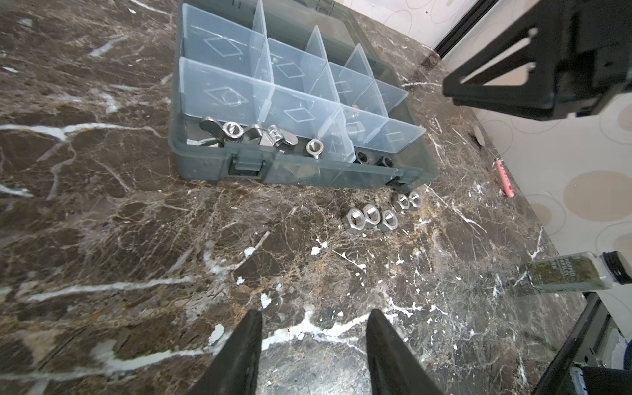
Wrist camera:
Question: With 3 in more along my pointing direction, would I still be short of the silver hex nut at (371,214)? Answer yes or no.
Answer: Yes

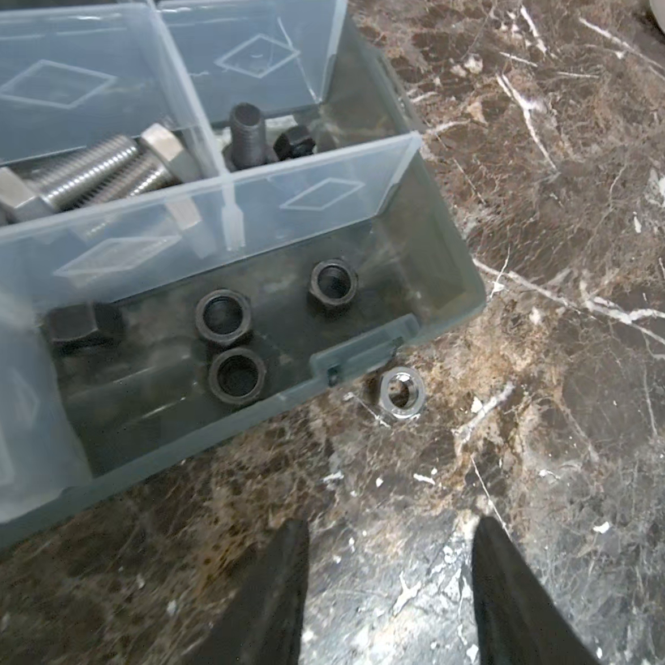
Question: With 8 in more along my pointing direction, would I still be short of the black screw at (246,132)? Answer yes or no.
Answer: No

